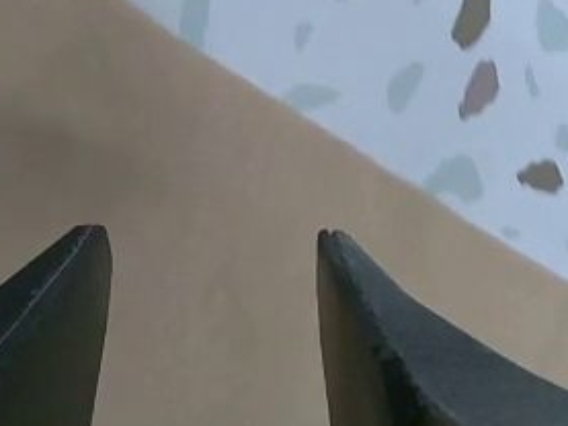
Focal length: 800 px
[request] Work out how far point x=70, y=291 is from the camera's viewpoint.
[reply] 4.4 inches.
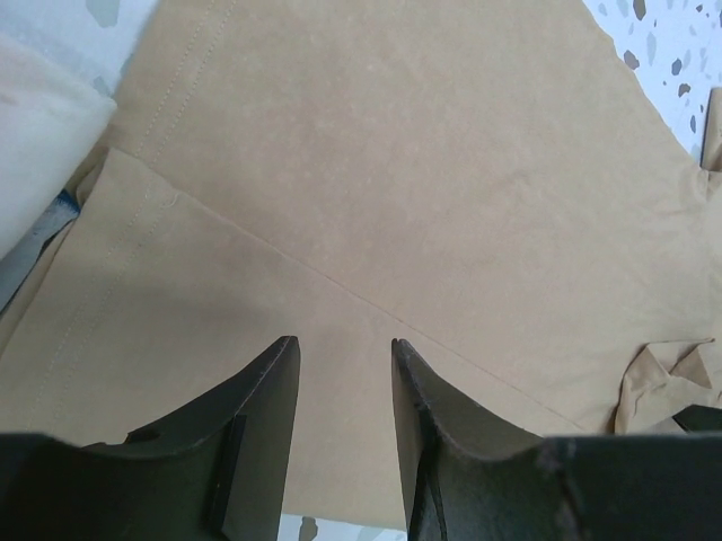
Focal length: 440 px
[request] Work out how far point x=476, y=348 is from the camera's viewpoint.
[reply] 10.8 inches.
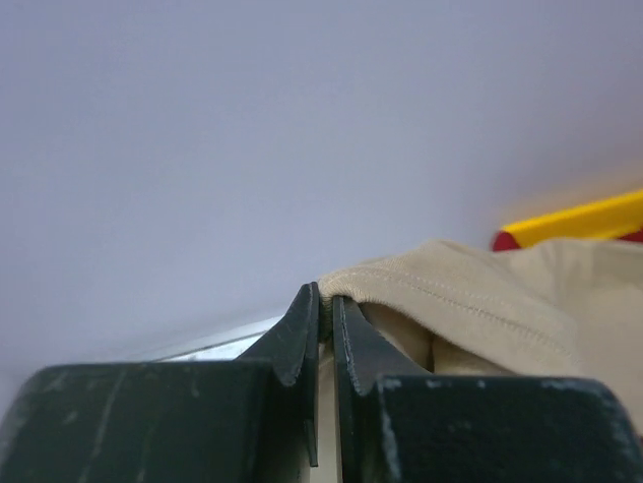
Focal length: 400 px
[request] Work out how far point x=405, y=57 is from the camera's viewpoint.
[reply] 14.0 inches.
